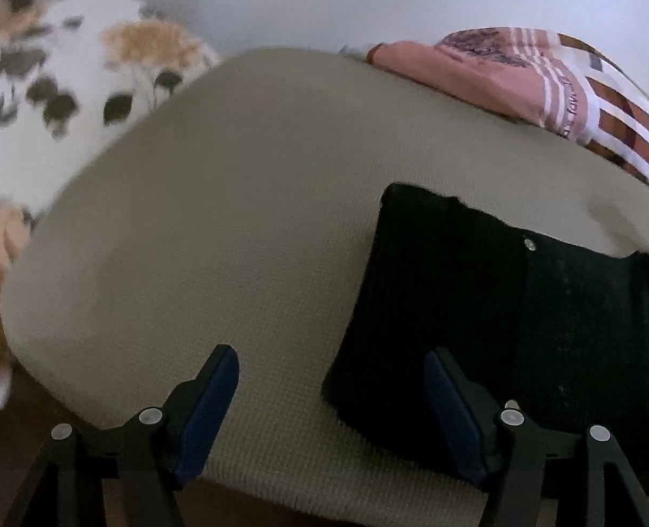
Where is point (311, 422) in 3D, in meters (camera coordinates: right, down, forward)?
(-0.007, 0.084, 0.160)

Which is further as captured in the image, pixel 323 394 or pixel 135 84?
pixel 135 84

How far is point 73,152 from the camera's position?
27.2 cm

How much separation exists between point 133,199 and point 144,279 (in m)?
0.093

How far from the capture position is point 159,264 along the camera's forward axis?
0.701 feet

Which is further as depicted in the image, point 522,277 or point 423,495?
point 522,277

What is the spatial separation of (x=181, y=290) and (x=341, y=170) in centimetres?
17.0

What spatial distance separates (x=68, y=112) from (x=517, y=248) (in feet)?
1.535

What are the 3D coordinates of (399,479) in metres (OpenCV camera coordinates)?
(0.039, 0.113, 0.142)

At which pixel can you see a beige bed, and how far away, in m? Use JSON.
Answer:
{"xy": [221, 221], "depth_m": 0.241}

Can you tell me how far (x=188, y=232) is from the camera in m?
0.233

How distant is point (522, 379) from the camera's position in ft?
0.509

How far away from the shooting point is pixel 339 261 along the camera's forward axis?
0.736ft

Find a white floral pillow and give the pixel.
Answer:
(7, 142)

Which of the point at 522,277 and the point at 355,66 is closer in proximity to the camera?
the point at 522,277

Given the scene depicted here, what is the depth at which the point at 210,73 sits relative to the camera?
42.5 cm

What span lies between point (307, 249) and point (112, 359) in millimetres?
152

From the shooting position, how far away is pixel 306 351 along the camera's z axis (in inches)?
7.25

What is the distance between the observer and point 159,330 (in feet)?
0.605
